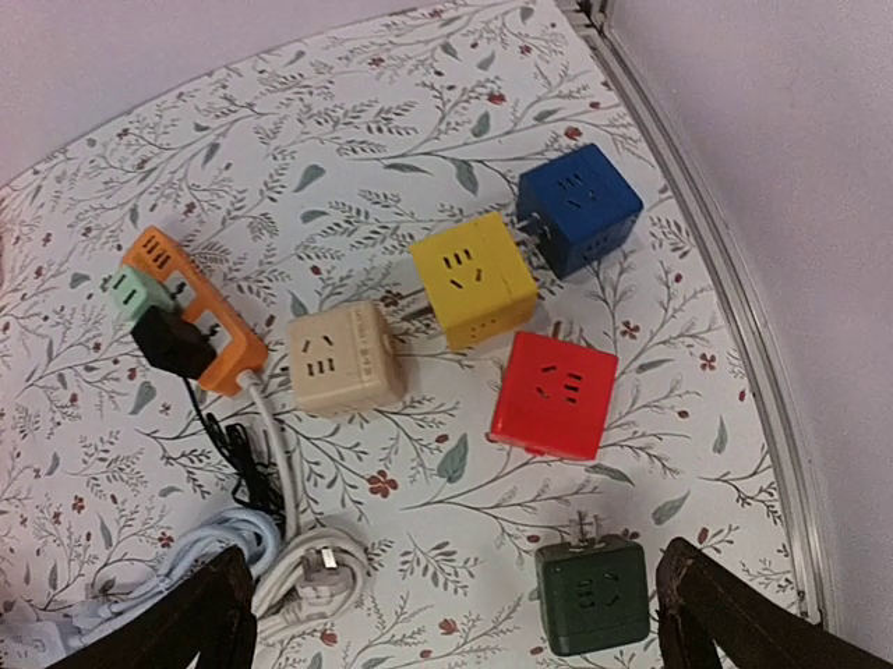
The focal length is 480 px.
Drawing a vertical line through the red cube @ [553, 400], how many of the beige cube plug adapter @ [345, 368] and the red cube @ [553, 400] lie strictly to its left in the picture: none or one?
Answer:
one
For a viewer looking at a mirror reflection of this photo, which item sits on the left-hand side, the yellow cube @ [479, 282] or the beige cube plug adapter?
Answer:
the yellow cube
